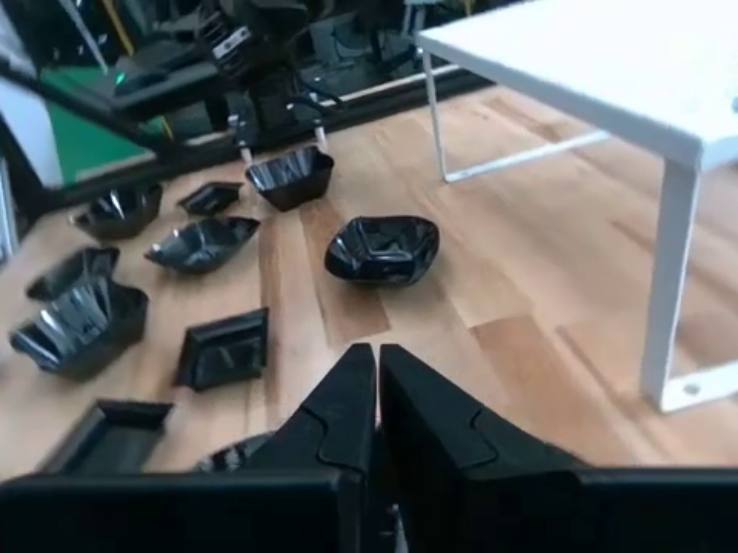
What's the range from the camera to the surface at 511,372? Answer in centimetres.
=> The camera is 28.5cm from the surface at 511,372.
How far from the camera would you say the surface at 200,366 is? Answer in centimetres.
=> Maybe 33.0cm.
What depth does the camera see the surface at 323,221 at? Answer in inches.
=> It's about 19.0in away.
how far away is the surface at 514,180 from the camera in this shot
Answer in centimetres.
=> The depth is 46.8cm.
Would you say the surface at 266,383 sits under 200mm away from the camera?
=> No
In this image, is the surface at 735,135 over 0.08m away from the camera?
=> Yes
